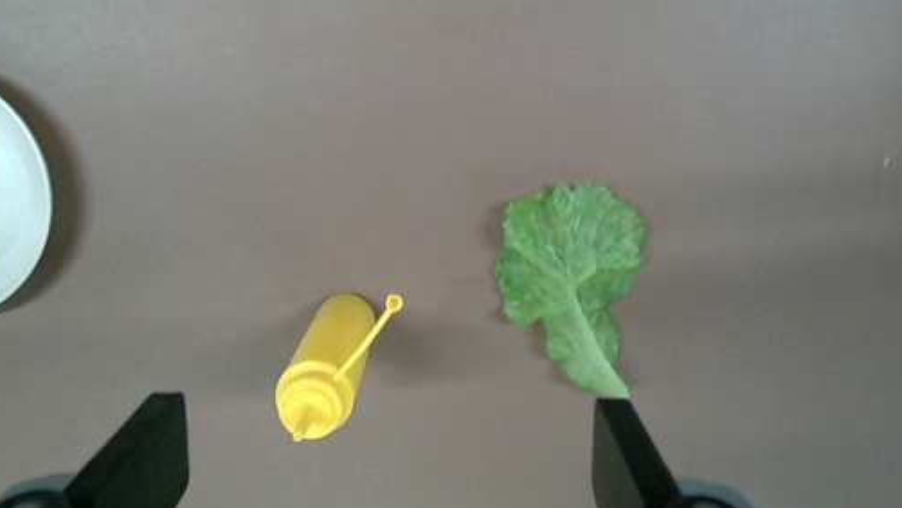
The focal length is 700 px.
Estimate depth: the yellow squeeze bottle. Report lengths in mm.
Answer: 409 millimetres
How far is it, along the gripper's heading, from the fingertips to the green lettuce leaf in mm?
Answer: 364 millimetres
